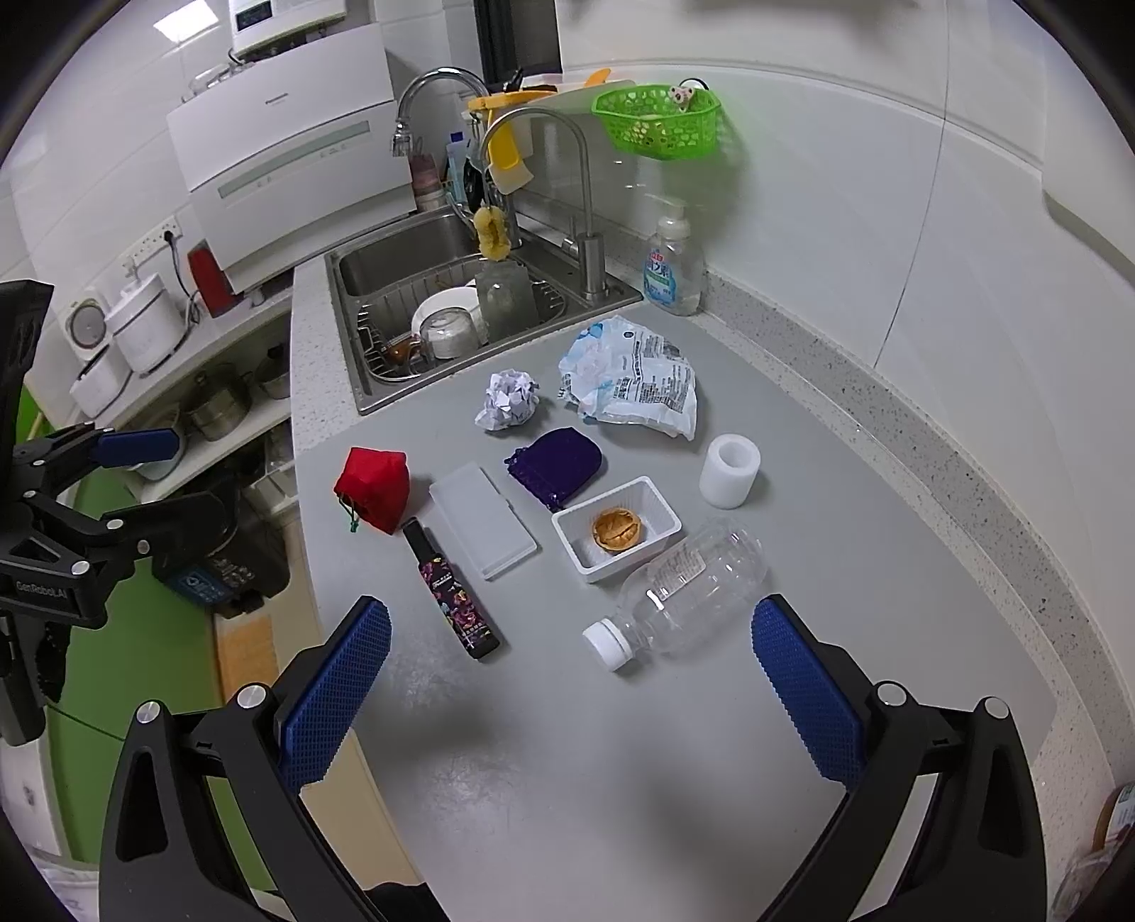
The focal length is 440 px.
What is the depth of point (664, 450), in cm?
38.4
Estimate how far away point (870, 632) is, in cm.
26.2
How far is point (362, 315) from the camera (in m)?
0.628
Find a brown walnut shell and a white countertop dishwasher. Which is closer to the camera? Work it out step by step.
Brown walnut shell: pixel (616, 529), depth ≈ 33.1 cm
White countertop dishwasher: pixel (284, 164), depth ≈ 62.7 cm
Compare the depths: 33.1 < 62.7
Closer: brown walnut shell
